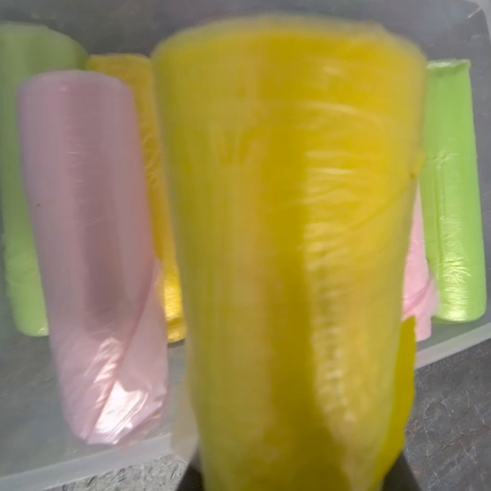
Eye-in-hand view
Prompt: Looking at this picture, how long is the pink roll at pixel (79, 118)?
Response: 0.134 metres

Prompt: The pink roll at pixel (79, 118) or the green roll at pixel (450, 190), farther from camera?
Response: the green roll

Prompt: Tell me how far into the scene the yellow roll at pixel (125, 66) sits, measured from the camera.
Response: 0.182 metres

